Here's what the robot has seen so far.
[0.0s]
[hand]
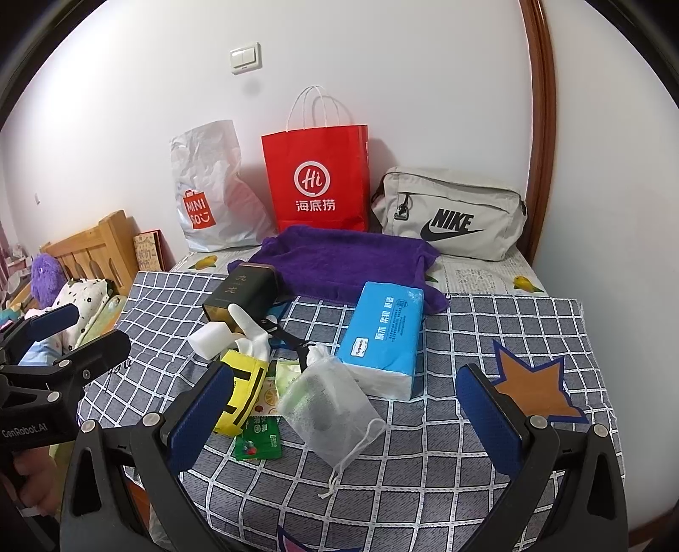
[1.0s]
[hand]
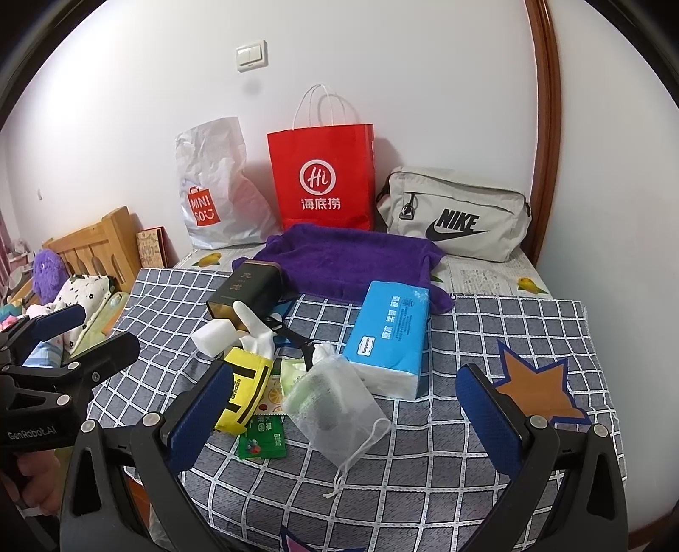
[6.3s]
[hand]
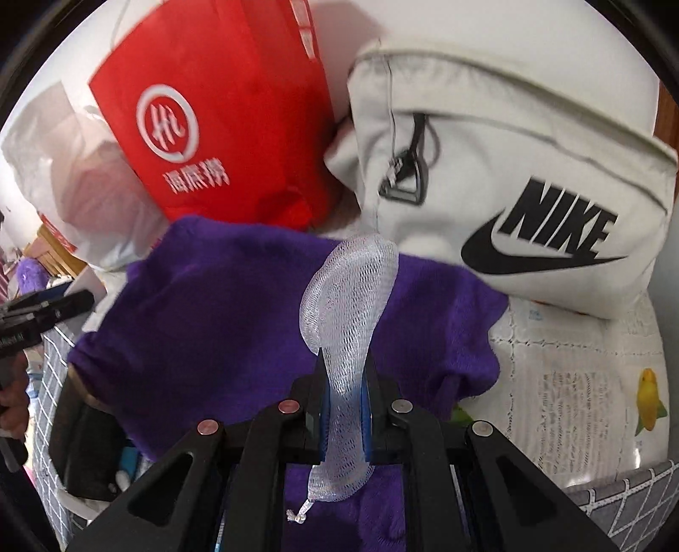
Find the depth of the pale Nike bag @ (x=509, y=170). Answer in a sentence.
In camera coordinates, the pale Nike bag @ (x=509, y=170) has a depth of 12.3 centimeters.
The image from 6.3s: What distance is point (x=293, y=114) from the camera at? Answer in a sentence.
The depth of point (x=293, y=114) is 17.1 centimeters.
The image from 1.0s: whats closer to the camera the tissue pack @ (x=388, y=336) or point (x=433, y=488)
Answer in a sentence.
The tissue pack @ (x=388, y=336) and point (x=433, y=488) differ in depth, and the closer of them is point (x=433, y=488).
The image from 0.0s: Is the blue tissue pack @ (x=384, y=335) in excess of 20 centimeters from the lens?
Yep
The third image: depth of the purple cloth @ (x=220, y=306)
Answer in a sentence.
The purple cloth @ (x=220, y=306) lies at roughly 22.0 centimeters from the camera.
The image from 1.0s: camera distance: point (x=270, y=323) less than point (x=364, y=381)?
Nope
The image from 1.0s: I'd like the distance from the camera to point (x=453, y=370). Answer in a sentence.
Relative to the camera, point (x=453, y=370) sits at a depth of 31.3 centimeters.
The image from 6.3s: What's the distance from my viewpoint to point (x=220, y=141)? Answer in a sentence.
Point (x=220, y=141) appears at a camera distance of 17.3 centimeters.
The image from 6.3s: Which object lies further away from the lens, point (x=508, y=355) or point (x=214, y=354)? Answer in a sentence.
For point (x=508, y=355) versus point (x=214, y=354), the deeper object is point (x=214, y=354).
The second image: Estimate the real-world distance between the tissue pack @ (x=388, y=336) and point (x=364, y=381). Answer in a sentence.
From the tissue pack @ (x=388, y=336) to point (x=364, y=381) it is 5.9 centimeters.
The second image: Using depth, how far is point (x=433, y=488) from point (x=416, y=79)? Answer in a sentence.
Point (x=433, y=488) and point (x=416, y=79) sit about 77.9 centimeters from each other.
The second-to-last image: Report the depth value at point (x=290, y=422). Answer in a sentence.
In camera coordinates, point (x=290, y=422) has a depth of 26.8 centimeters.
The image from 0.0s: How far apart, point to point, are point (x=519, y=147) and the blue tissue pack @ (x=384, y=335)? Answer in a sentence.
The actual distance between point (x=519, y=147) and the blue tissue pack @ (x=384, y=335) is close to 67.5 centimeters.
